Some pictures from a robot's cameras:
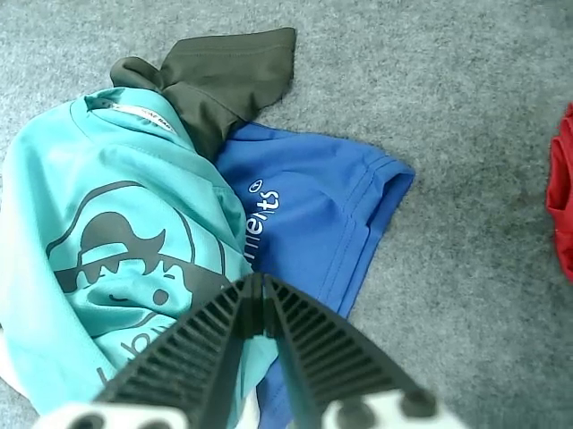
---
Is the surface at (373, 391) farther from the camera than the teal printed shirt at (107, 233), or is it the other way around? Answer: the teal printed shirt at (107, 233)
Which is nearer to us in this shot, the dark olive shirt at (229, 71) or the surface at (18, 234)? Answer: the surface at (18, 234)
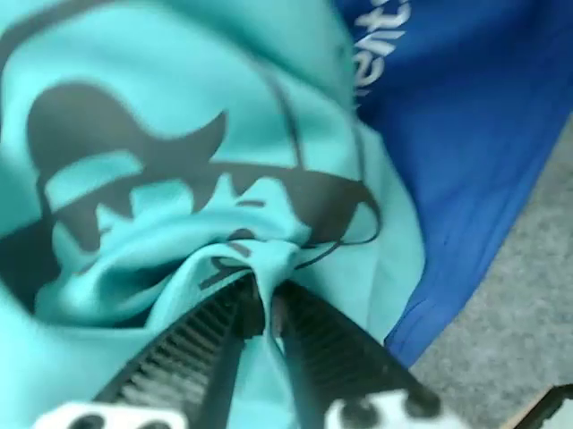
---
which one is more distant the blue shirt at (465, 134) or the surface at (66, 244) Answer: the blue shirt at (465, 134)
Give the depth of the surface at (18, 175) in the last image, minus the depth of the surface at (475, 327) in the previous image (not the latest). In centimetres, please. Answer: -15.6 cm
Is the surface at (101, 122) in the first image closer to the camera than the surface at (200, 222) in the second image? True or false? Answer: false
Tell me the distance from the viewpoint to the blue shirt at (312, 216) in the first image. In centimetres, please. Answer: about 28.5 cm
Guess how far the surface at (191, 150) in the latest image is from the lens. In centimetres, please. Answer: about 11.3 cm
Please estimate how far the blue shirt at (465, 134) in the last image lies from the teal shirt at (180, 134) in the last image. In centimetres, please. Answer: about 11.7 cm
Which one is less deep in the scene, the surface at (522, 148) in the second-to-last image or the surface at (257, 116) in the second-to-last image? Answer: the surface at (522, 148) in the second-to-last image
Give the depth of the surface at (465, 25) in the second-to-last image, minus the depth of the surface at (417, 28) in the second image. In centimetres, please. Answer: 15.0 cm
